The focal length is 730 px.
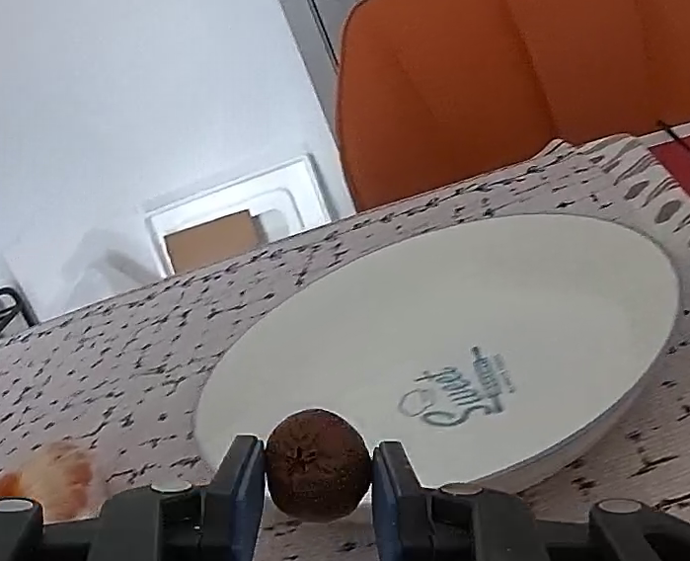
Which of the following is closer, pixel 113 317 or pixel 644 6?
pixel 113 317

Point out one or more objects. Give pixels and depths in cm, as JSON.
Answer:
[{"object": "small dark brown fruit", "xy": [318, 465], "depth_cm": 12.5}]

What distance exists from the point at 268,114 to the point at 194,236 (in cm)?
36.3

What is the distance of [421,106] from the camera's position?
75.8cm

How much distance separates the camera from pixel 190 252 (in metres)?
1.855

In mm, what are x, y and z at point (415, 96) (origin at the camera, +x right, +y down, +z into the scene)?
(74, -193, 757)

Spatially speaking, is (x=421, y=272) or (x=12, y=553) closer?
(x=12, y=553)

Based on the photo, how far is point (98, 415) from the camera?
409 millimetres

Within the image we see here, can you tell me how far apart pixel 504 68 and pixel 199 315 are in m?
0.473

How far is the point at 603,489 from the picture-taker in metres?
0.231

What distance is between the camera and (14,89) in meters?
1.766

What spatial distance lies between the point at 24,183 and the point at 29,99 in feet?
0.775

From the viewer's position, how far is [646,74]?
74.8cm

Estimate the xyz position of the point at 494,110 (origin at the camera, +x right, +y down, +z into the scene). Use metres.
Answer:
(0.163, -0.185, 0.778)

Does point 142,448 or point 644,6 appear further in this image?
point 644,6

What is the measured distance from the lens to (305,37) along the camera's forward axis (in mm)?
1672

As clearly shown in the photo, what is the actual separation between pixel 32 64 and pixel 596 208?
5.601 feet

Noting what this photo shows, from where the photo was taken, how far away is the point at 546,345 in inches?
12.20
